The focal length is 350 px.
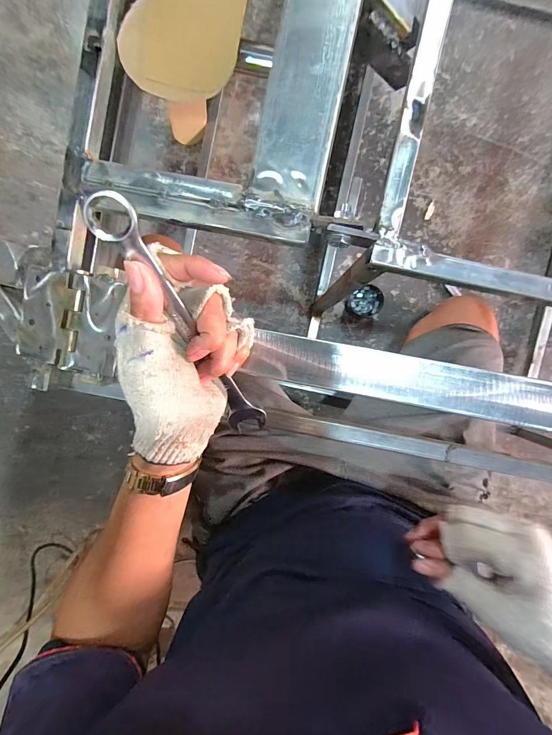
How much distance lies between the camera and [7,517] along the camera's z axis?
2.413 feet

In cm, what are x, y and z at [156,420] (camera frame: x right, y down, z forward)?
(-7.7, 3.4, 22.5)

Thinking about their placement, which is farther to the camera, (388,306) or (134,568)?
(388,306)

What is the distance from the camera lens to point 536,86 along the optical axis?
2.194ft

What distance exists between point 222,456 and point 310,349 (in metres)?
0.20

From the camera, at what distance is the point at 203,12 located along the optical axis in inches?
13.03

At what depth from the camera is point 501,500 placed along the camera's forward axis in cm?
74.5

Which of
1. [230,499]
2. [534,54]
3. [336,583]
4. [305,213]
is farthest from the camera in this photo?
[534,54]

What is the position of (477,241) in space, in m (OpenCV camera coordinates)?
(0.406, -0.255, 0.694)

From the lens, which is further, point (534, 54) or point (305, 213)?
point (534, 54)

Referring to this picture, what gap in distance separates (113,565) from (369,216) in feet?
2.26

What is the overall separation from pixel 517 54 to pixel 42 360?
3.177ft

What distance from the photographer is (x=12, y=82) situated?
64.2cm

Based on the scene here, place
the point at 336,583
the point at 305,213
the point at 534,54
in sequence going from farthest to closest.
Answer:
the point at 534,54 → the point at 336,583 → the point at 305,213

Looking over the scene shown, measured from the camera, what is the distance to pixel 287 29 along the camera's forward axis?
27.0cm

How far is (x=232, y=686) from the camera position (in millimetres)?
230

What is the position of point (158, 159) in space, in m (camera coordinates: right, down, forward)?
(-0.226, -0.401, 0.666)

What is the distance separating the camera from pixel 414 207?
0.70 metres

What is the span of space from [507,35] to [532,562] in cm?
91.6

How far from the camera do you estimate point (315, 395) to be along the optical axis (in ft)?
2.38

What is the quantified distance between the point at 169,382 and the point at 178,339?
0.123ft

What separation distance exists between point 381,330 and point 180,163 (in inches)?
20.33

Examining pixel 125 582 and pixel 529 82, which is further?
pixel 529 82
